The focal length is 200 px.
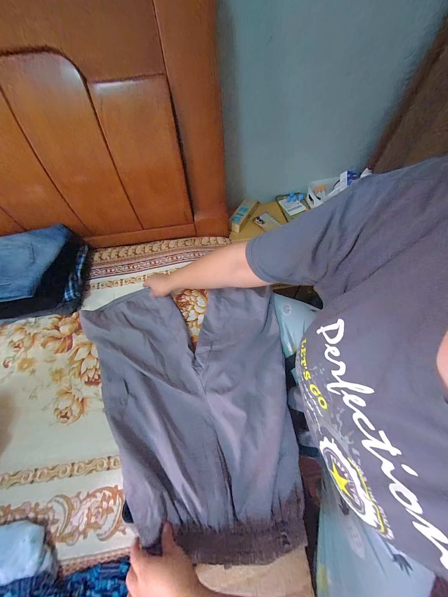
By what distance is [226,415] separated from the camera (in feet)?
1.473

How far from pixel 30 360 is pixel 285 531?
0.701 metres

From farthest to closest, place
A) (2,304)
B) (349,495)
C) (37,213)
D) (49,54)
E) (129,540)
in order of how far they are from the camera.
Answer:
(37,213) → (2,304) → (49,54) → (129,540) → (349,495)

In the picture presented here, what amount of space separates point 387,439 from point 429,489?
0.038 metres

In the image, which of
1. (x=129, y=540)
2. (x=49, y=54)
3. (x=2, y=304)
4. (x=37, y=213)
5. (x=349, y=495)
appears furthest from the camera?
(x=37, y=213)

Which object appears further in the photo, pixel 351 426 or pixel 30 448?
pixel 30 448

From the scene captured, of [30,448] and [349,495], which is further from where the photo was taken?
[30,448]

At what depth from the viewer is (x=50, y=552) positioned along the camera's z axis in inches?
14.32

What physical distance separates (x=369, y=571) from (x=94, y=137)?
103.1cm

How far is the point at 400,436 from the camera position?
188 millimetres

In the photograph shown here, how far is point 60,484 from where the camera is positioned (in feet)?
1.369

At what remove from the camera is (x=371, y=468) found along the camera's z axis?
20.5 centimetres

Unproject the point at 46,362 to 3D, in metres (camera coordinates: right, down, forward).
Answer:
(-0.474, 0.172, 0.540)

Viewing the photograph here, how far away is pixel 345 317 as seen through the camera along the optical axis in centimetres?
24.1

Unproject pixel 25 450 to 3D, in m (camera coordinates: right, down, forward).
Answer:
(-0.442, 0.338, 0.449)

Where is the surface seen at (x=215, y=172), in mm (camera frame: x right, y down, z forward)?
(-28, -411, 658)

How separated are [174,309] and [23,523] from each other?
0.502 m

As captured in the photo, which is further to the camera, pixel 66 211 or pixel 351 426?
pixel 66 211

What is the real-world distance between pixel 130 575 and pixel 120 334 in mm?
420

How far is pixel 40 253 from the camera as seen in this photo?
57.1cm

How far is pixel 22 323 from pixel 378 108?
4.191 feet

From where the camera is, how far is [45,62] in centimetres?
41.5

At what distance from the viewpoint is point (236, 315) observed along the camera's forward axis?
1.864ft
